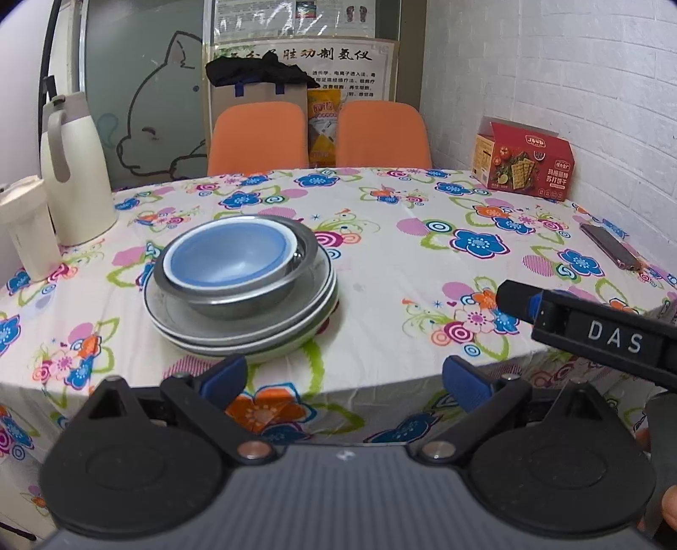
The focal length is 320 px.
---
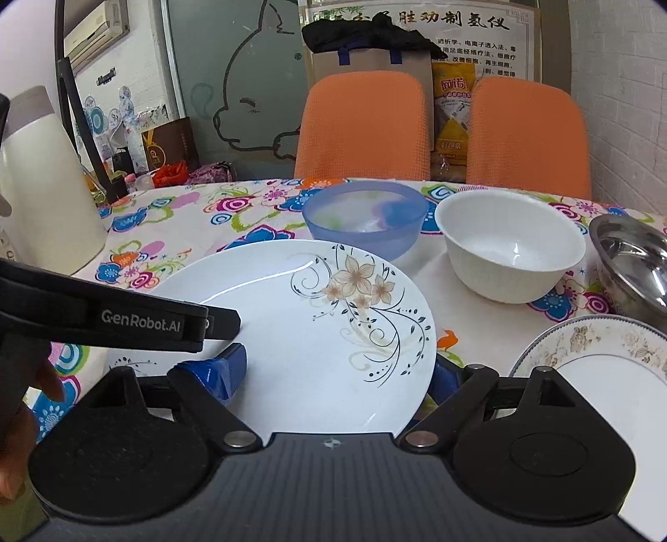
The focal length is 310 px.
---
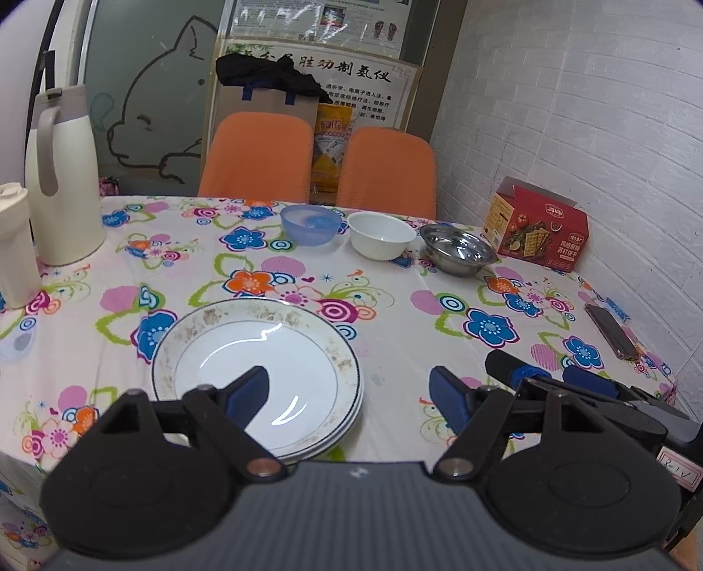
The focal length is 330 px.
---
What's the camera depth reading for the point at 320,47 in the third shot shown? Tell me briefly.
Approximately 116.4 cm.
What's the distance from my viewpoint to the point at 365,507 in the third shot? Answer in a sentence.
It's roughly 4.8 cm from the lens.
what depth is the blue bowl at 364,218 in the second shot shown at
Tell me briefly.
About 30.3 cm.
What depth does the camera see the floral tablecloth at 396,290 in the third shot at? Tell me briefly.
47.0 cm or so.
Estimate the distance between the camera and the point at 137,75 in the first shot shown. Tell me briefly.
Somewhere near 110.2 cm.
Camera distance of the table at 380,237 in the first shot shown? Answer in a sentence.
It's roughly 41.7 cm from the lens.
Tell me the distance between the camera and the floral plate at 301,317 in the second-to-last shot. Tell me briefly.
About 17.3 cm from the camera.
